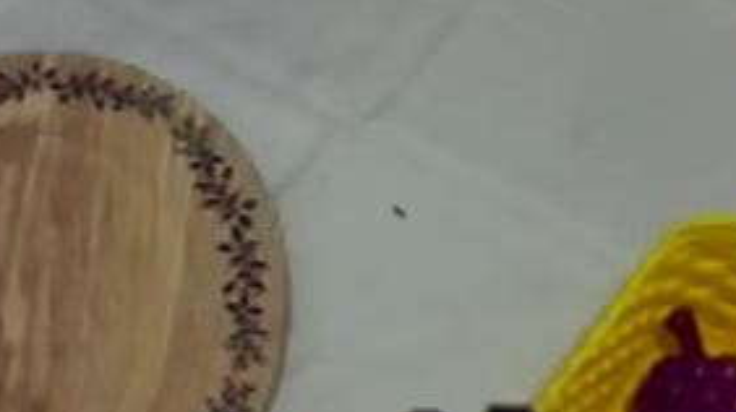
The z-distance from the camera to the spot at pixel 604,295 is 489 mm.
The spot at pixel 3,136 has a depth from the camera of 530 mm.
The estimated depth of the spot at pixel 444,121 from the camera is 539 mm.
The spot at pixel 14,332 and the spot at pixel 442,251 are 218 mm apart.
The Euclidean distance from the spot at pixel 444,121 to the spot at pixel 604,295 measures 127 mm.
The distance between the lens and the spot at pixel 442,251 is 502 mm.
